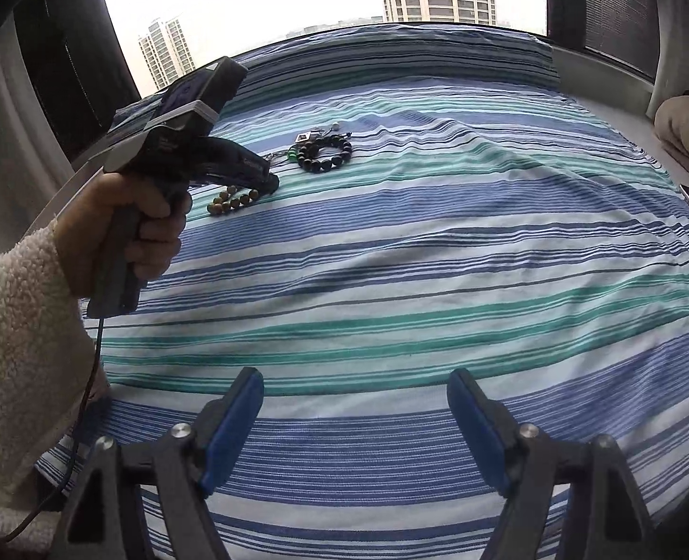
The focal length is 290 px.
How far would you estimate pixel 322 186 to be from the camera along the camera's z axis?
29.3 cm

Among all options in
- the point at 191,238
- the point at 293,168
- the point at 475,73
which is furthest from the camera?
the point at 475,73

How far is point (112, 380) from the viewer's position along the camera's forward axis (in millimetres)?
192

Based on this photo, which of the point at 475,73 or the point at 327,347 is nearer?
the point at 327,347

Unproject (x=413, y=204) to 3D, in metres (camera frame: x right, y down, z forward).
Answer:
(0.061, -0.067, 0.249)

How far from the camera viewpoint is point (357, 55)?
48.9 cm

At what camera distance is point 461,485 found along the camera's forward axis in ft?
0.375

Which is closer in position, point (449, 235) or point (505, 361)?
point (505, 361)

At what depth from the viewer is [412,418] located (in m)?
0.145

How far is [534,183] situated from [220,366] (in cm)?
32.8

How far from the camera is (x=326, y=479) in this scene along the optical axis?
5.14 inches

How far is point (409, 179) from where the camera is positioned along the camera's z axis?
27.5 cm

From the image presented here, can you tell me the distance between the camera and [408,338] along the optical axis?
17.5 centimetres

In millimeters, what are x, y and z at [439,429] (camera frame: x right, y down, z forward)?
(50, 80, 137)

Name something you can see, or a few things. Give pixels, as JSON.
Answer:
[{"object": "black bracelet", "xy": [325, 153]}, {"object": "tan bracelet", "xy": [232, 201]}]

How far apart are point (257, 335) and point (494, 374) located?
15.5cm

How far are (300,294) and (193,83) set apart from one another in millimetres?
189

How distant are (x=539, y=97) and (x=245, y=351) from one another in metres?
0.671
